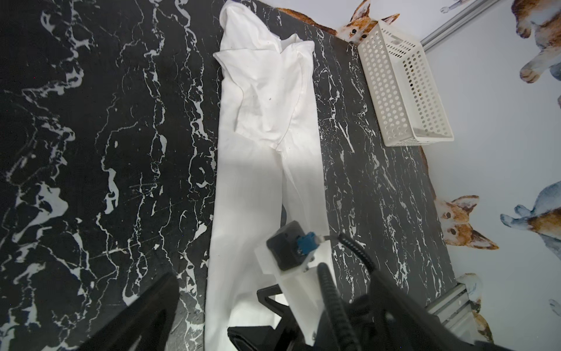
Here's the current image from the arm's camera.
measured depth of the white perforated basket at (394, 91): 51.6 centimeters.
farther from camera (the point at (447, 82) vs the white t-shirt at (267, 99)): The point at (447, 82).
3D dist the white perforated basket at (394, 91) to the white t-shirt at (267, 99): 36.0 centimeters.
